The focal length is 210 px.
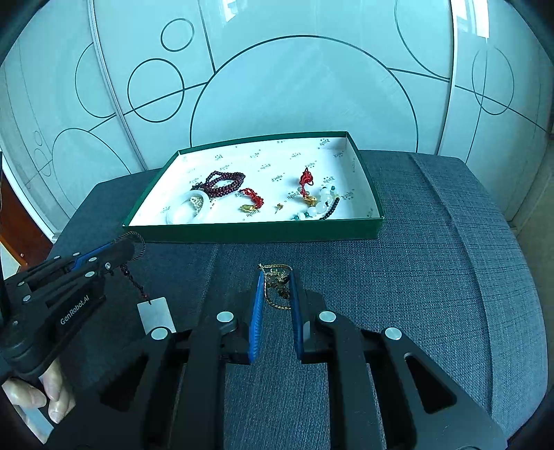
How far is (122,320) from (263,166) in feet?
1.026

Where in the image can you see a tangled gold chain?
[277, 280]

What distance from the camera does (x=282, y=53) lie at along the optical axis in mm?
274

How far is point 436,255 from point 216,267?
0.832 ft

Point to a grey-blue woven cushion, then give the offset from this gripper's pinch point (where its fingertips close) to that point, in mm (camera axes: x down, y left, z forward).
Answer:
(433,277), offset (19, -166, 49)

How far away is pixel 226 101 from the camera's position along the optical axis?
349 millimetres

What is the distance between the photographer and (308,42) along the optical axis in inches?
10.02

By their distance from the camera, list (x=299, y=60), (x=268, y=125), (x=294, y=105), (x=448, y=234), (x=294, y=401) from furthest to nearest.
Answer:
1. (x=268, y=125)
2. (x=294, y=105)
3. (x=299, y=60)
4. (x=448, y=234)
5. (x=294, y=401)

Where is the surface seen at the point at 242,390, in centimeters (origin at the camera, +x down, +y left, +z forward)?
(13.8, 2.8, 13.7)

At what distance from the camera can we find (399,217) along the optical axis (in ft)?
0.785

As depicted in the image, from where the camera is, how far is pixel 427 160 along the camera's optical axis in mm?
319

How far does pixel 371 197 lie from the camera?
0.235 meters

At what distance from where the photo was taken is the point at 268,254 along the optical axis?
23.0 cm

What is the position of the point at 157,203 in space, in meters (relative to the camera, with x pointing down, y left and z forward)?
(-0.038, 0.202, 0.320)

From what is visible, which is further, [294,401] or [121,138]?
[121,138]

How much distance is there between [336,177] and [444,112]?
30.8cm

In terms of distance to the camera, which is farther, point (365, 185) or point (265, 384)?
point (365, 185)

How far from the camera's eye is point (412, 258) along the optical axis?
199mm

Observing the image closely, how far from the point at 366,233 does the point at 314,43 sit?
0.315m
